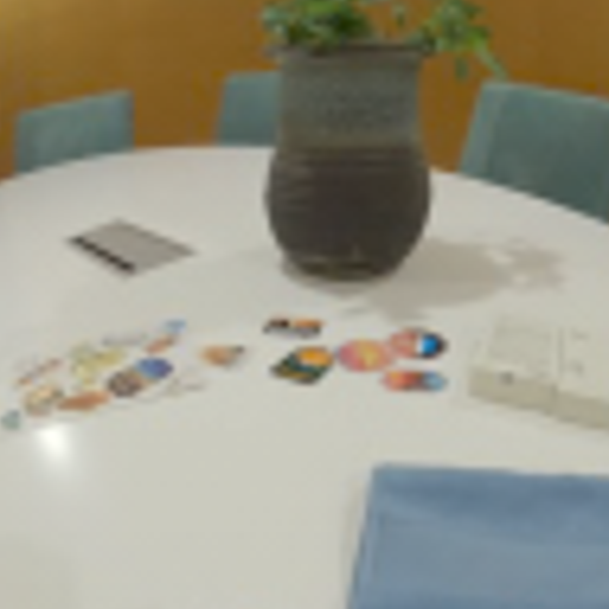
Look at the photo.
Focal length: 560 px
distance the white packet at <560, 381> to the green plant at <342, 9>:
444 millimeters
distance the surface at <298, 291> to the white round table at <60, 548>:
412 millimeters
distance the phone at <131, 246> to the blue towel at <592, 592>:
806 millimeters
